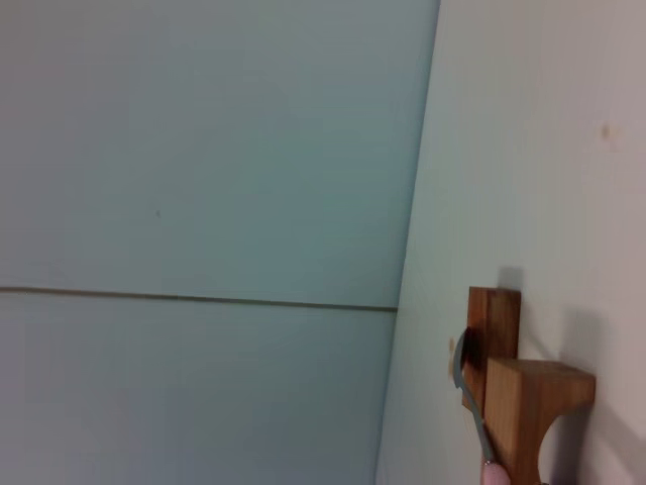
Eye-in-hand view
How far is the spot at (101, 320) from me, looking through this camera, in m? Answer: 0.503m
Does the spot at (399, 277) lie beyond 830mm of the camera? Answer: no
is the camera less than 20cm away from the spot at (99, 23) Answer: no
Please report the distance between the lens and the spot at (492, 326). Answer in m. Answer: 0.295m
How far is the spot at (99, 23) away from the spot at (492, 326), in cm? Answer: 36.3cm
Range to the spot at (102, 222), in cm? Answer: 49.0cm
